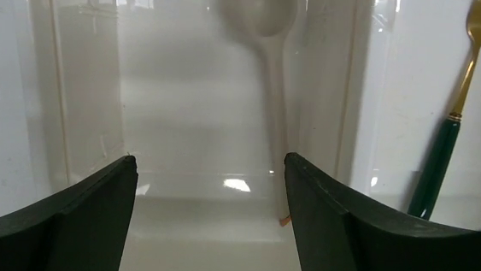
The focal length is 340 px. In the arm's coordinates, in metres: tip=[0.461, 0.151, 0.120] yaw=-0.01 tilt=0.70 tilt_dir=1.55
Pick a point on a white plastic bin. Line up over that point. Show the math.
White plastic bin: pixel (169, 80)
Where the gripper would land: (213, 124)
Error right in the picture ≈ -0.028 m
Error up in the picture ≈ 0.031 m
Picture right, in the arm's axes = (cos(yaw), sin(yaw)) = (cos(-0.01), sin(-0.01)) = (1.000, -0.010)
Picture up, in the arm's axes = (-sin(yaw), cos(yaw)) = (0.010, 1.000)
Move = error right × picture right + error up × picture up = -0.028 × (1.000, -0.010) + 0.031 × (0.010, 1.000) = (-0.028, 0.031) m
Target = tip + move = (0.461, 0.151) + (-0.028, 0.031) = (0.433, 0.182) m
Length of the move = √((-0.028)² + 0.031²) = 0.042 m
Lined up before moving (within 0.02 m)? 0.042 ≥ 0.02, so no
